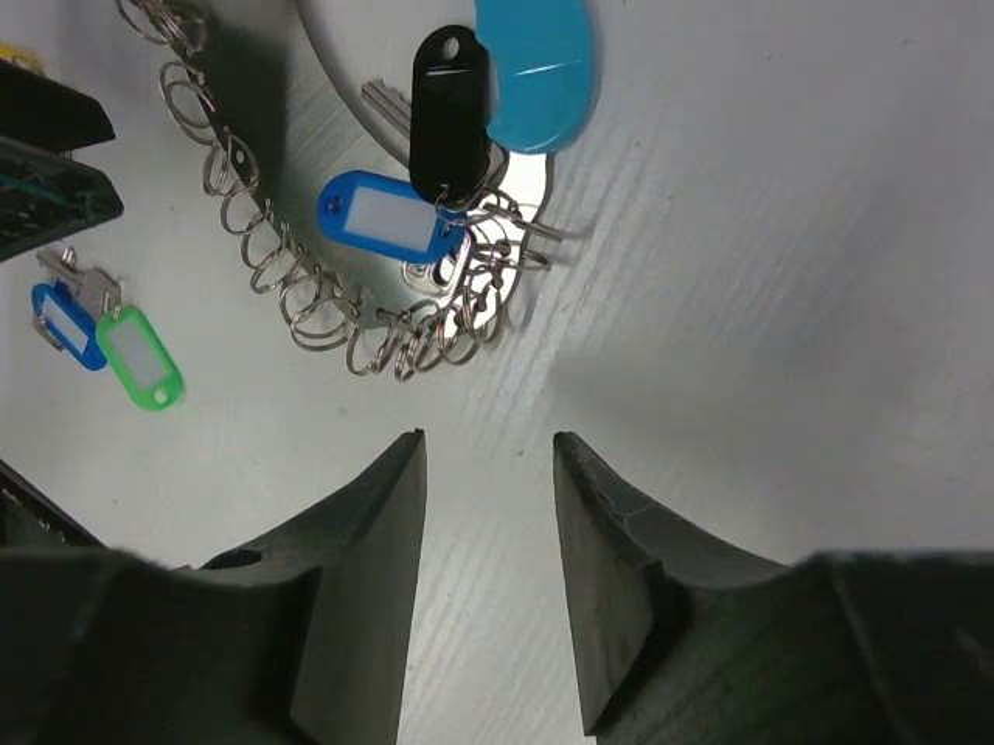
Suppose the light-blue grip slid a tiny bit right within the picture. Would its on-screen distance from the blue tag at pixel (375, 213) grow?
1: no 2: yes
2
If the blue tag at pixel (375, 213) were pushed toward the left edge of the photo, would it get horizontally farther from the light-blue grip?
1: yes 2: no
1
